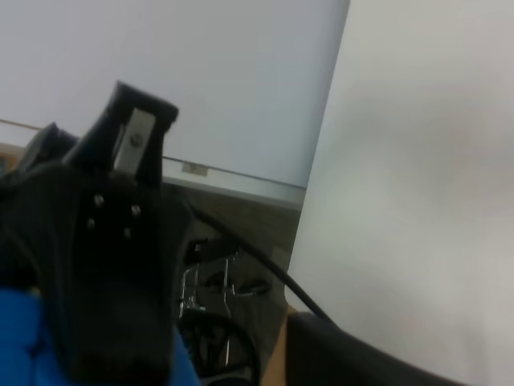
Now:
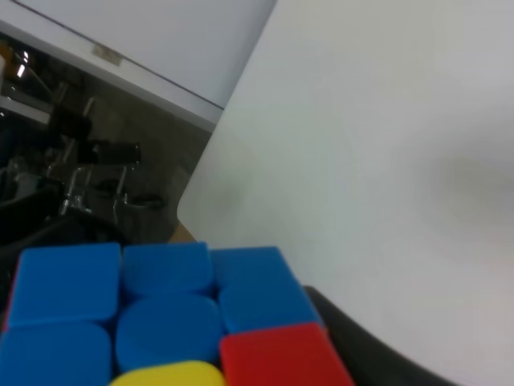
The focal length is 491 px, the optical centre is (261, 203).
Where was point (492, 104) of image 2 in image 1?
out of view
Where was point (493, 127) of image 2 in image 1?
out of view
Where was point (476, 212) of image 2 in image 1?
out of view
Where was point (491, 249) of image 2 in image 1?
out of view
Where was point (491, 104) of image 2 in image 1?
out of view
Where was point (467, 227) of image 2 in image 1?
out of view
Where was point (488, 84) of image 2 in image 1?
out of view
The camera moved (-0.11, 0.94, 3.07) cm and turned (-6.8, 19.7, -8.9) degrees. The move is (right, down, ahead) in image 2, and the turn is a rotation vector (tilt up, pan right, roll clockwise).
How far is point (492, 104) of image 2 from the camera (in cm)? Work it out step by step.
Same point in image 1: out of view, so can't triangulate
Depth by eye ~ 29.4 cm
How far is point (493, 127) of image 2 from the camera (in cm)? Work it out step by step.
Same point in image 1: out of view, so can't triangulate
Depth by eye ~ 28.9 cm
